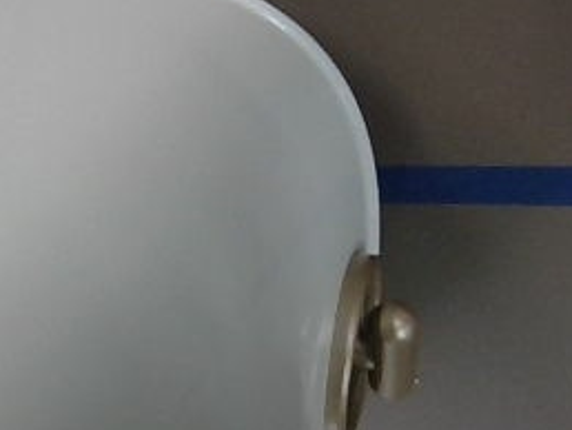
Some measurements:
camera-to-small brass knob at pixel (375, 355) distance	17.6 cm
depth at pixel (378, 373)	17.8 cm
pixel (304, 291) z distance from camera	17.8 cm
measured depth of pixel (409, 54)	21.6 cm
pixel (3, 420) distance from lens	14.3 cm
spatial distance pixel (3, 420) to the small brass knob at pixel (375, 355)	6.4 cm
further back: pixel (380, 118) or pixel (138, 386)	pixel (380, 118)
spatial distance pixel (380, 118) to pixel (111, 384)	10.0 cm
